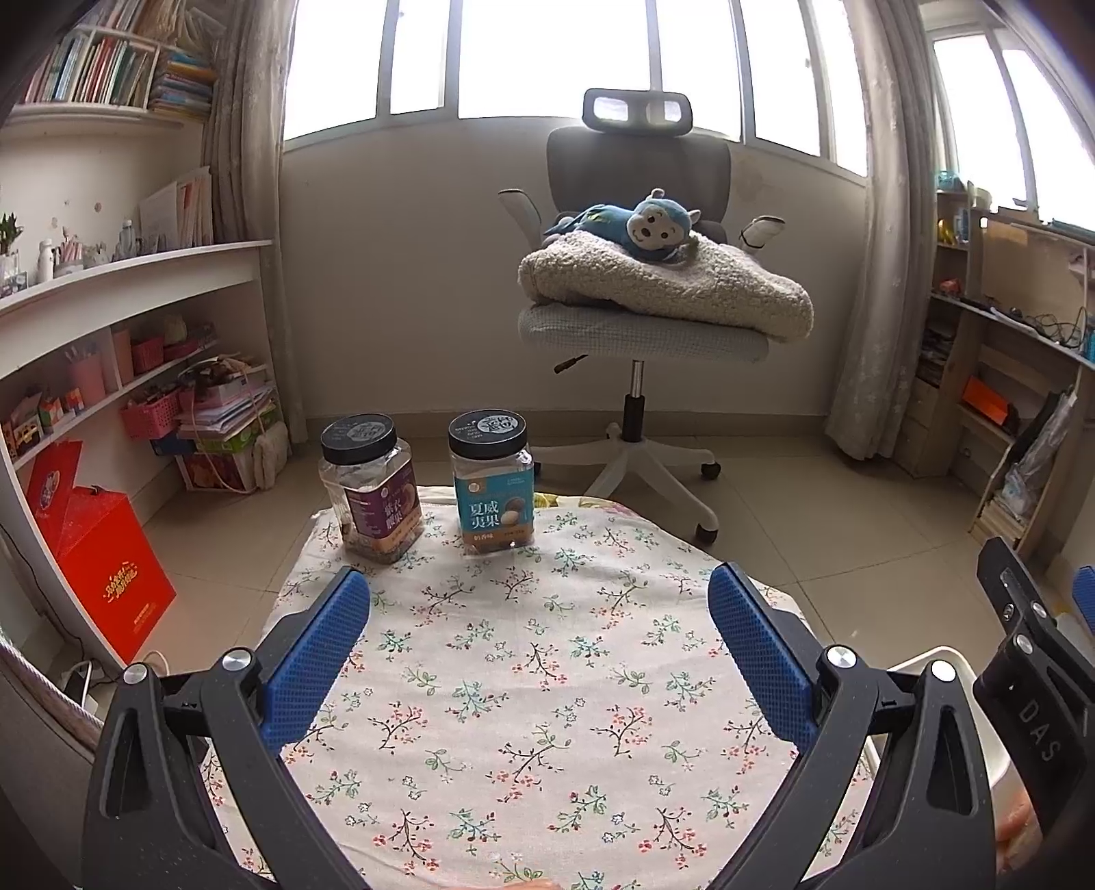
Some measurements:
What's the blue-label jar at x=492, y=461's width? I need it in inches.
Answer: 3.6 inches
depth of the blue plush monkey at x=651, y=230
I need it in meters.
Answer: 0.665 meters
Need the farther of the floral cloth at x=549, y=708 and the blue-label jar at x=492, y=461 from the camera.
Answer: the blue-label jar
